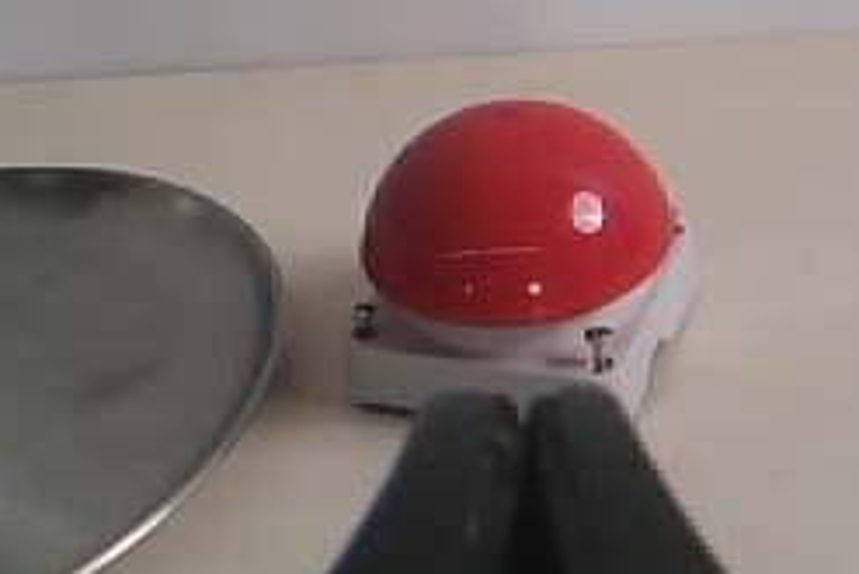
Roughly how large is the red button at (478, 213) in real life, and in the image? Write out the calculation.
Real size ≈ 8.7 cm
Endpoints: (366, 213), (672, 213)
Apparent size = 672 − 366 = 306 px
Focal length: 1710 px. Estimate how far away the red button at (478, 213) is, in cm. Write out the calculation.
Depth = focal length × real size / apparent size = 1710 × 8.7 / 306 = 48.6 cm
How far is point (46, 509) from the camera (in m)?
0.465
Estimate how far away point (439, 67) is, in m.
0.712
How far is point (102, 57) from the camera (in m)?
0.742
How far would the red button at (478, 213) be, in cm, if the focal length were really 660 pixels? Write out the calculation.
Depth = focal length × real size / apparent size = 660 × 8.7 / 306 = 18.8 cm
